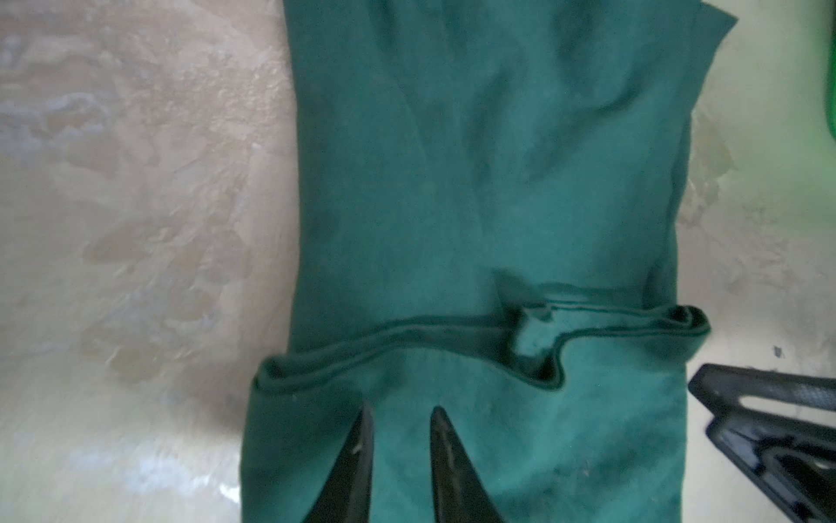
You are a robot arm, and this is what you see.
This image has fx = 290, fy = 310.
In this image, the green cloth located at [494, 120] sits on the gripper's right.
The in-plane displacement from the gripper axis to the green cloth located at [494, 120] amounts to 4 centimetres right and 8 centimetres up.
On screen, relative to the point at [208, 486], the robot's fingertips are higher.
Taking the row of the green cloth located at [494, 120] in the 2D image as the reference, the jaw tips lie below it.
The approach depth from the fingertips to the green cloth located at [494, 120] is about 8 centimetres.
